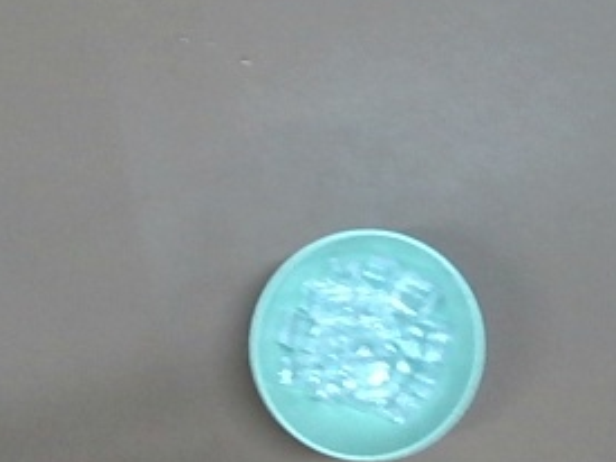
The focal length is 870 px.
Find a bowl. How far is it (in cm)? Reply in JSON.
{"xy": [278, 393], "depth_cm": 52.0}
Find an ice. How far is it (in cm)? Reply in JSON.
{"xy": [368, 335], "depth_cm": 53.1}
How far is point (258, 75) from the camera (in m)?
0.542
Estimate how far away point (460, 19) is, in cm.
54.6
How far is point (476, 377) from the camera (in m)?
0.509
